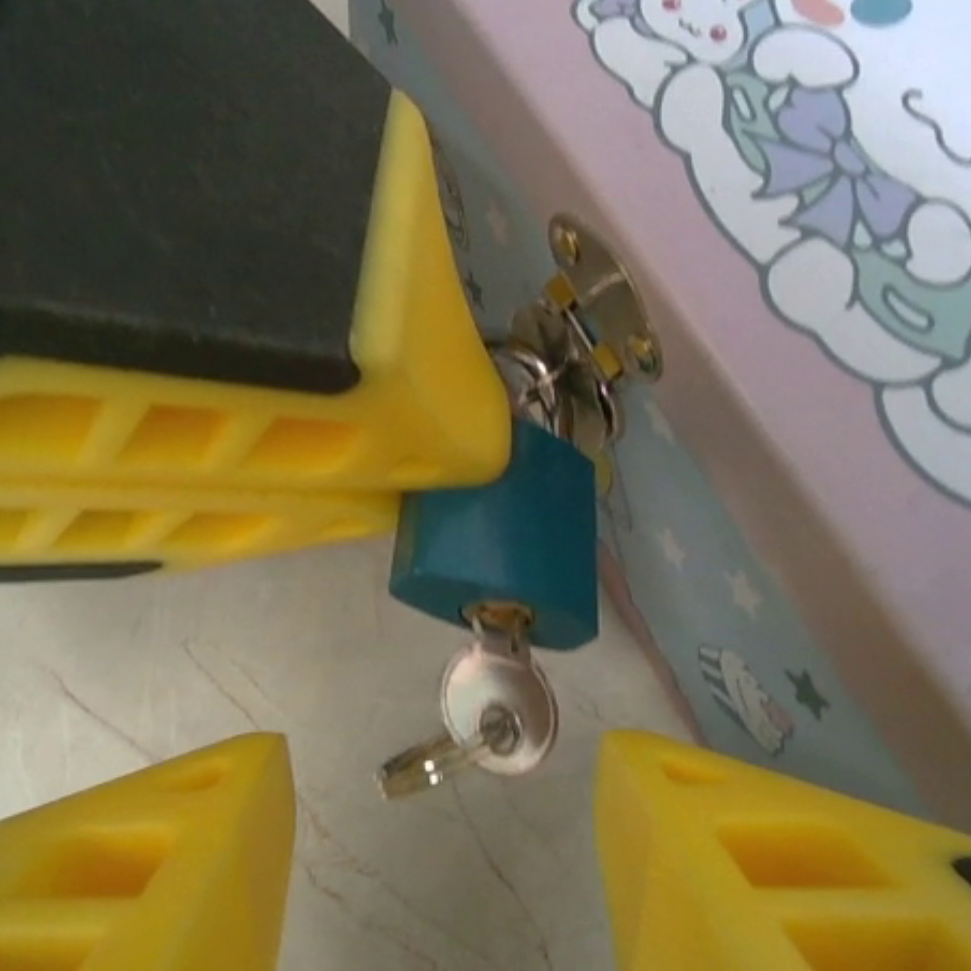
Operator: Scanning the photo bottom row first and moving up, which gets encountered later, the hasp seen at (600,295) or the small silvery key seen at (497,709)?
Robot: The hasp.
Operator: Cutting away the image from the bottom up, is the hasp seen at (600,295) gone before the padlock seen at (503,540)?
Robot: No.
